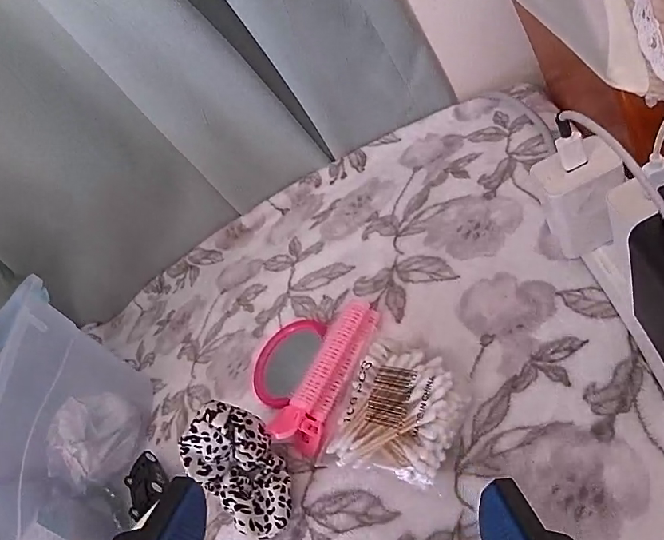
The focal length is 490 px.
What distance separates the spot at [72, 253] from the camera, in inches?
20.0 in

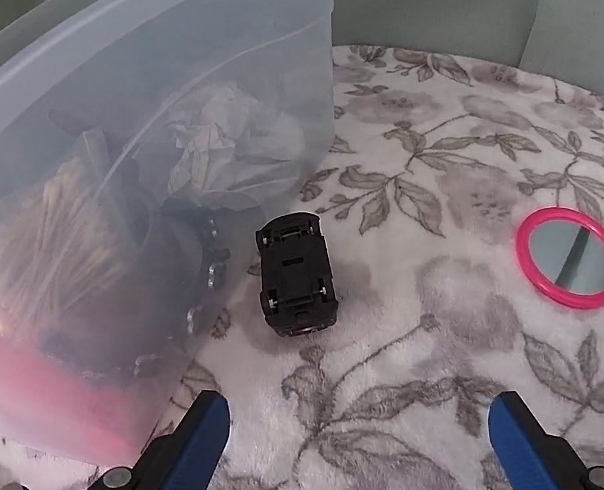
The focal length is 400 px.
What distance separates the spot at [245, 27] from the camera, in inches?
5.6 in

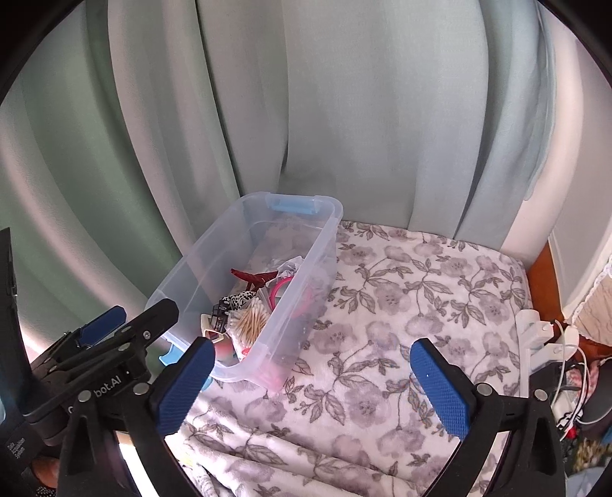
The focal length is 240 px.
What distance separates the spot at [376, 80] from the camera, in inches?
10.2 in

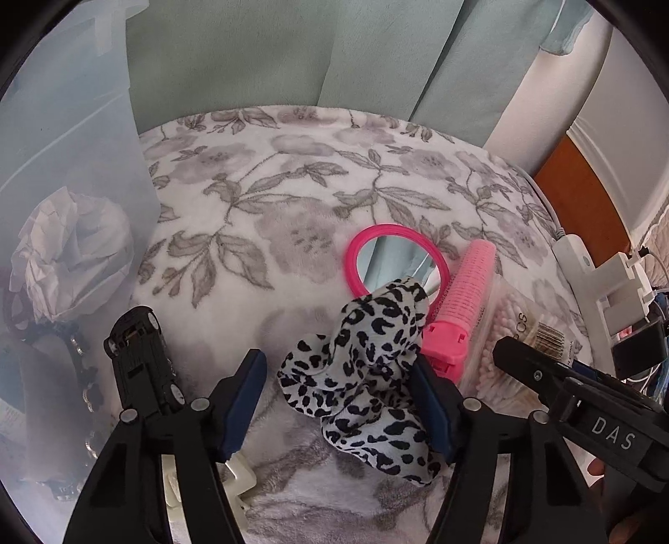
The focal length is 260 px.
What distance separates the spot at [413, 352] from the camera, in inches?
4.1 in

